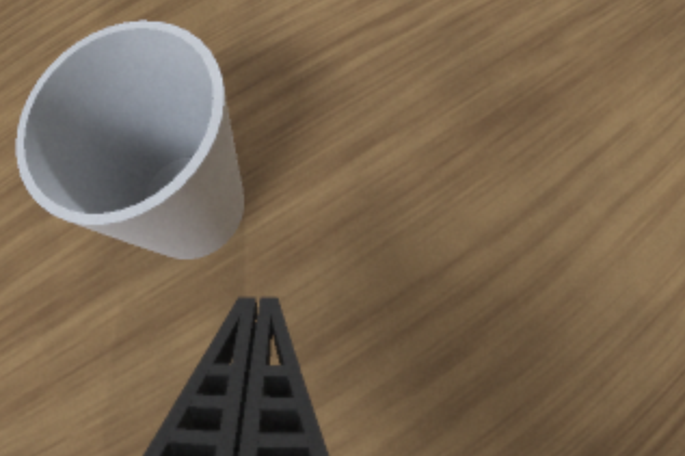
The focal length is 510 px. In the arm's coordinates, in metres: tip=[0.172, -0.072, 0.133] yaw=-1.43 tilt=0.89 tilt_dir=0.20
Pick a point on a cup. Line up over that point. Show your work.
Cup: pixel (135, 141)
Going straight down, the gripper lands at: (298, 336)
Offset right in the image ≈ -0.063 m
Offset up in the image ≈ 0.071 m
Image right, in the arm's axes = (cos(yaw), sin(yaw)) = (cos(-1.43), sin(-1.43)) = (0.140, -0.990)
Image up, in the arm's axes = (-sin(yaw), cos(yaw)) = (0.990, 0.140)
Move = offset right · image right + offset up · image up = -0.063 · (0.140, -0.990) + 0.071 · (0.990, 0.140) = (0.061, 0.072) m
Goal = tip + move = (0.172, -0.072) + (0.061, 0.072) = (0.233, 0.000) m
Distance to move = √(0.061² + 0.072²) = 0.094 m
Lined up already (within 0.02 m)? 0.094 ≥ 0.02, so no
